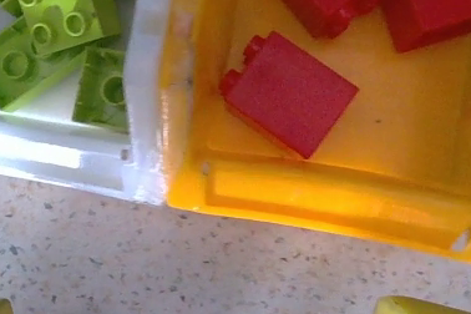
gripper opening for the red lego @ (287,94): 4 centimeters
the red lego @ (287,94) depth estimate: 18 centimeters
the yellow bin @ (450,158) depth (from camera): 20 centimeters
